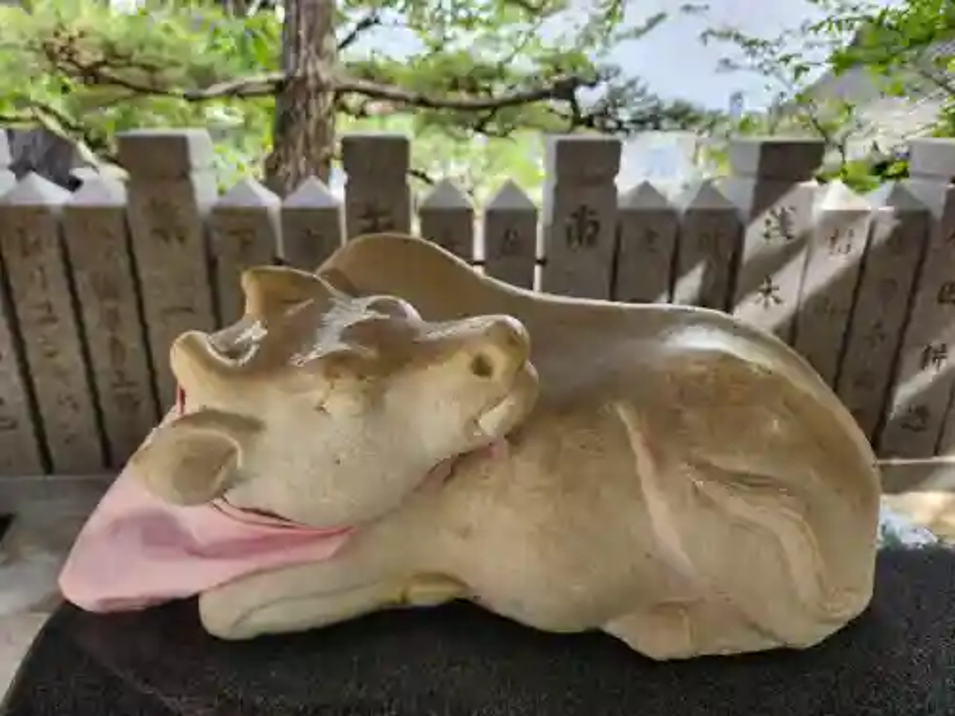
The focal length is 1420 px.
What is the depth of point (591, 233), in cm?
379.2
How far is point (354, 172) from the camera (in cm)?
368.4
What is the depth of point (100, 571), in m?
2.074
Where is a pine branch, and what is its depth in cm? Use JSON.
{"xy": [274, 81], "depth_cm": 455.6}
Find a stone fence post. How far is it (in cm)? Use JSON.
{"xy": [109, 312], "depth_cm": 377.9}
